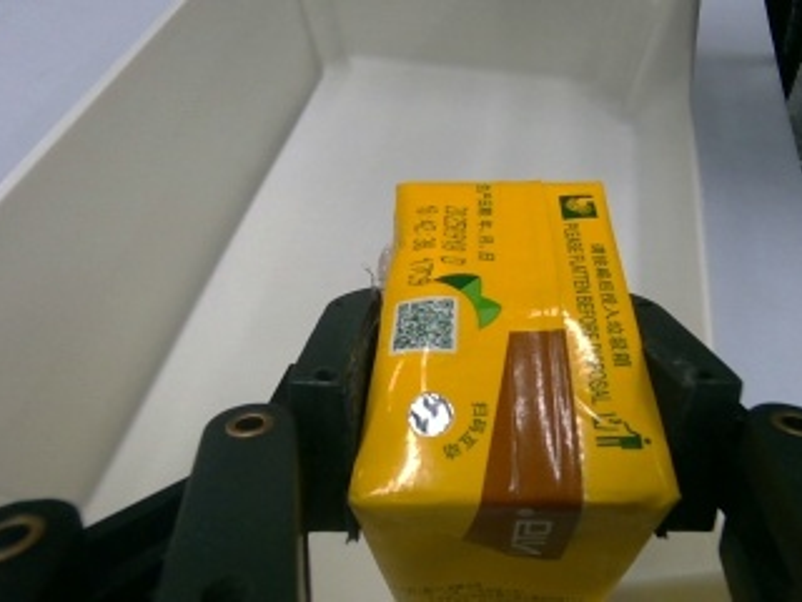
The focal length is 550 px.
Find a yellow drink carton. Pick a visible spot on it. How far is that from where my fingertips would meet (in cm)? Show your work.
Where the fingertips would meet: at (478, 337), depth ≈ 11.4 cm
Yellow drink carton: at (489, 500), depth ≈ 6.9 cm
Forward = object depth − fingertip depth = 6.9 − 11.4 = -4.5 cm
Right of the fingertips ≈ -0.2 cm
Down from the fingertips ≈ 1.8 cm
Total distance = √(forward² + right² + down²) = √((-4.5)² + (-0.2)² + 1.8²) = 4.9 cm
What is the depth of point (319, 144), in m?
0.272
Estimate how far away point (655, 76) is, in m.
0.252
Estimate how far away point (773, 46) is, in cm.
31.6
